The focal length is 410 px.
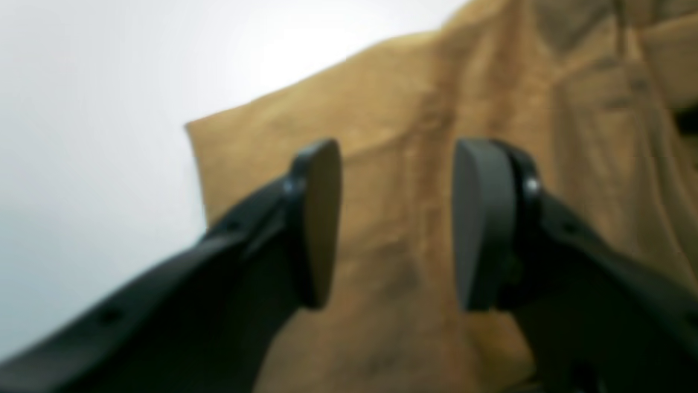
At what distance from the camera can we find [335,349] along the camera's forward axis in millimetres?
183

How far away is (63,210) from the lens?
25.7 cm

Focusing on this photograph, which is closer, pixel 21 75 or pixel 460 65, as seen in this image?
pixel 460 65

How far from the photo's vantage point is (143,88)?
9.66 inches

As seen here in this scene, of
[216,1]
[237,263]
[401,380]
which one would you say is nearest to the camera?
[237,263]

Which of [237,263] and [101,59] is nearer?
[237,263]

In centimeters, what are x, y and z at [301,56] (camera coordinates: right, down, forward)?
(-2.3, -7.1, 21.0)

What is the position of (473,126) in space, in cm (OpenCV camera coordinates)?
(5.7, -3.2, 17.8)

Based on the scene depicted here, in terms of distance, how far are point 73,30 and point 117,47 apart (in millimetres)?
41

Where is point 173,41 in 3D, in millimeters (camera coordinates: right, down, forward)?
(-98, -88, 241)

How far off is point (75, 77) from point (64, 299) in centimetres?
13.1

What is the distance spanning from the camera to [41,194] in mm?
265

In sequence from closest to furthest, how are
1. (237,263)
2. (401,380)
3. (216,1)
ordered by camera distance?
(237,263) → (401,380) → (216,1)

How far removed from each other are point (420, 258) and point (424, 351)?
1.53 inches

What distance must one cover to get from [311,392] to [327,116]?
0.127 metres

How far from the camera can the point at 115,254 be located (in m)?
0.237

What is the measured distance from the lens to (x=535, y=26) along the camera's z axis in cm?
17.2

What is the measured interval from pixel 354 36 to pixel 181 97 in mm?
103

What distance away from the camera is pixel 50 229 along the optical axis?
259mm

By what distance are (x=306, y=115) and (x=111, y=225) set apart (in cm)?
12.8

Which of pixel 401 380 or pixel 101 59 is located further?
pixel 101 59

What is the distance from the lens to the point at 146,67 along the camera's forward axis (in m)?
0.246

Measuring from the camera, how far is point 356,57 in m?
0.198
